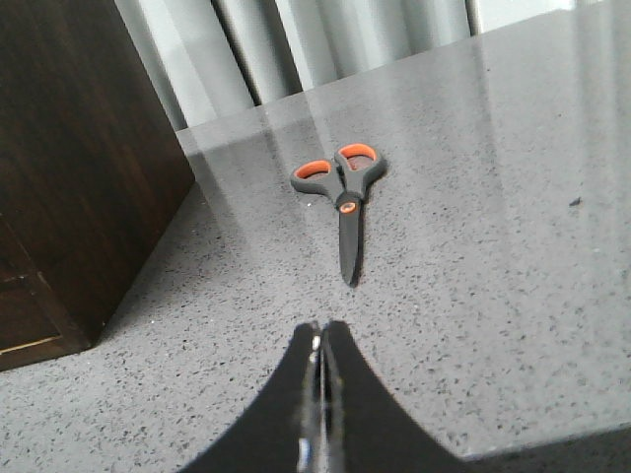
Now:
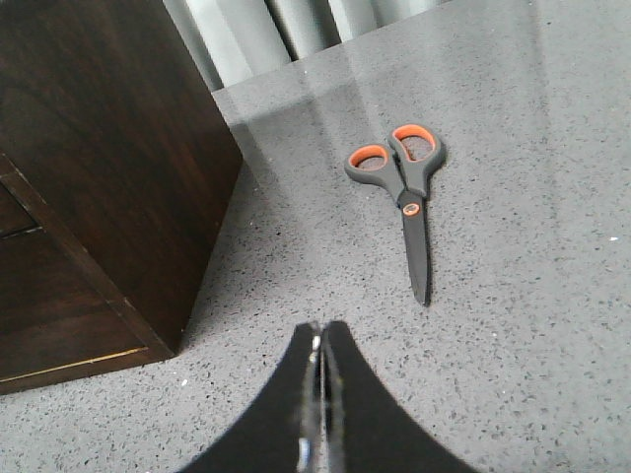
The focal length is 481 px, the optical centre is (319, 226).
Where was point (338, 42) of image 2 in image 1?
[300, 90]
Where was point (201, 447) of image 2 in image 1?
[103, 429]
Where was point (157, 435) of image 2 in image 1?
[57, 420]
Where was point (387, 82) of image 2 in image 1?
[341, 117]
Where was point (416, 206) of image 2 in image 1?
[353, 204]
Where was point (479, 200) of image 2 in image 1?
[413, 200]
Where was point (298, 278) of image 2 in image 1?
[231, 272]
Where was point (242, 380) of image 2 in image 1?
[157, 364]
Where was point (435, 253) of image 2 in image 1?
[367, 244]
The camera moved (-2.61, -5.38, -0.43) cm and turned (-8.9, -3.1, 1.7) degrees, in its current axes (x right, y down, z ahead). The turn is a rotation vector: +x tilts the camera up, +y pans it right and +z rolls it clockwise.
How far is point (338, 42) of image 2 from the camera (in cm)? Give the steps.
Same point in image 1: (300, 90)
Lens distortion: small
Corrected for the turn = (300, 90) rotated by (8.9, 3.1, -1.7) degrees = (320, 5)
Disparity in y = 5 - 42 = -37 px
Pixels from centre = 5 - 226 = -221 px
Depth = (focal length × move down - pixels from centre × move ahead) / disparity = (481 × (-5.38) - (-221) × (-0.43)) / (-37) = (-2587.78 - 95.03) / (-37) = -2682.81 / (-37) = 72.5 cm
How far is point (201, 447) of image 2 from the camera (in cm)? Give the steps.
Same point in image 1: (103, 429)
Lens distortion: small
Corrected for the turn = (103, 429) rotated by (8.9, 3.1, -1.7) degrees = (148, 348)
Disparity in y = 348 - 447 = -99 px
Pixels from centre = 348 - 226 = 122 px
Depth = (focal length × move down - pixels from centre × move ahead) / disparity = (481 × (-5.38) - 122 × (-0.43)) / (-99) = (-2587.78 - (-52.46)) / (-99) = -2535.32 / (-99) = 25.6 cm
